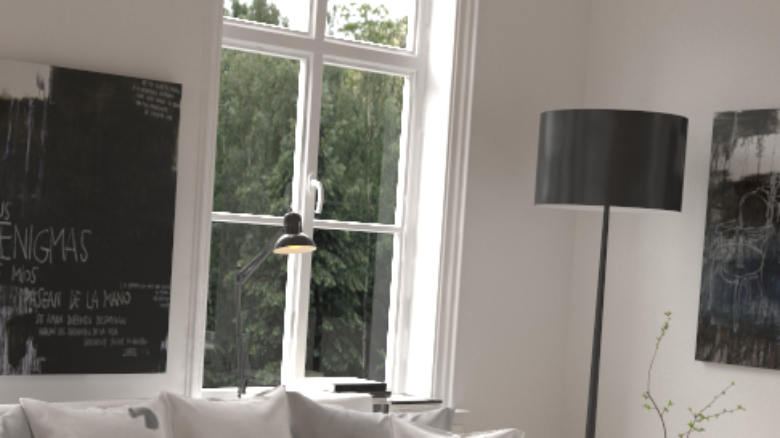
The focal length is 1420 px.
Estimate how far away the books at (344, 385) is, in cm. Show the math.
Endpoints: (302, 383), (388, 388)
Actual size ≈ 30.5 cm
Apparent size = √((388 - 302)² + (388 - 383)²) = 86 px
Depth = focal length × actual size / apparent size = 1420 × 30.5 / 86 = 503.6 cm
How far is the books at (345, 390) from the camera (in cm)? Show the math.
Endpoints: (303, 391), (389, 391)
Actual size ≈ 30.6 cm
Apparent size = 389 - 303 = 86 px
Depth = focal length × actual size / apparent size = 1420 × 30.6 / 86 = 505.3 cm
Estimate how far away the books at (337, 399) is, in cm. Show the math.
Endpoints: (307, 398), (388, 399)
Actual size ≈ 28.5 cm
Apparent size = √((388 - 307)² + (399 - 398)²) = 81 px
Depth = focal length × actual size / apparent size = 1420 × 28.5 / 81 = 499.6 cm
